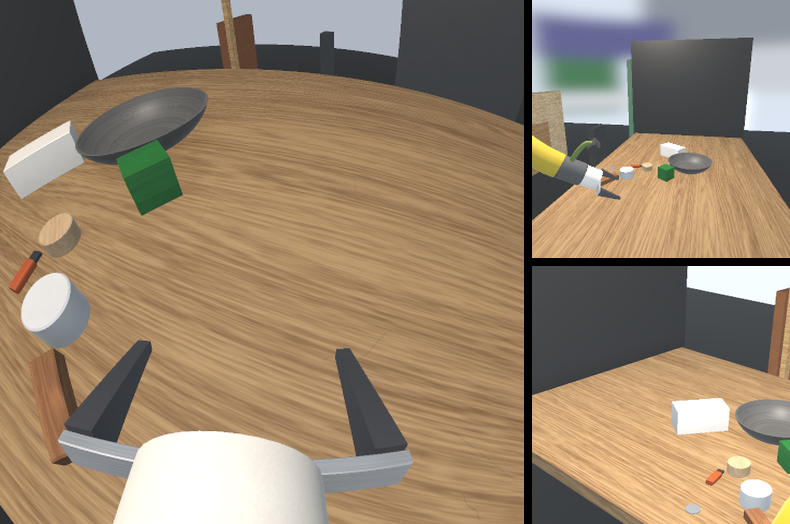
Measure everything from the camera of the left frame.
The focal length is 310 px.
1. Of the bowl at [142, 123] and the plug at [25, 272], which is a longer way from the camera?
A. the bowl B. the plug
A.
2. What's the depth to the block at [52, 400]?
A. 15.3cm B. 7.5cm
A.
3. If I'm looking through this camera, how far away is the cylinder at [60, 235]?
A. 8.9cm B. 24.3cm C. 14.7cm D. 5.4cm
B.
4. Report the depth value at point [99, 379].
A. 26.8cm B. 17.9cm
B.
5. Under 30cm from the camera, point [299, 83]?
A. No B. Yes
A.
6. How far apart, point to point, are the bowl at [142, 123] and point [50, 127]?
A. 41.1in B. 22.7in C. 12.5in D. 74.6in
C.
